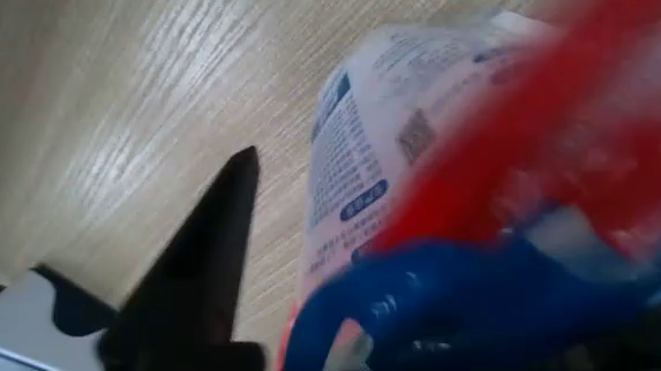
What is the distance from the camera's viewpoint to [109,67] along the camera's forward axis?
212mm

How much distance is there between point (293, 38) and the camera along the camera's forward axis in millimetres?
183

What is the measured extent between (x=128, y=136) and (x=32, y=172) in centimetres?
9.3

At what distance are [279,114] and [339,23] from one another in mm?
58

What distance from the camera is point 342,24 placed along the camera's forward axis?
0.176 meters

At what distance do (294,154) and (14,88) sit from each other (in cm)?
17.8

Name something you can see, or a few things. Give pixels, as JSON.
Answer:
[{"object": "pouch", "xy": [435, 182]}]

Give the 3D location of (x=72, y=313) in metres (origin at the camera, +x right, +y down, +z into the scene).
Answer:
(-0.208, 0.104, 0.310)

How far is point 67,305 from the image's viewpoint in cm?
31.2

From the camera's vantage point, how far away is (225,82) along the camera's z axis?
203 mm

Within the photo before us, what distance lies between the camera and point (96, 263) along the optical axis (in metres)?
0.307

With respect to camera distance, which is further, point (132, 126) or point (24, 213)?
point (24, 213)

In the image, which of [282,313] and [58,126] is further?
[282,313]

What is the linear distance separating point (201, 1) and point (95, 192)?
16.1 centimetres

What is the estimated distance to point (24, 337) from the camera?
0.283 m

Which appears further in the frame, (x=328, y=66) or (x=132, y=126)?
(x=132, y=126)

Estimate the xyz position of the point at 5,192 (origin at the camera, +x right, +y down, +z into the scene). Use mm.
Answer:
(-241, 6, 286)

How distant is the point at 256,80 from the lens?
7.81 inches
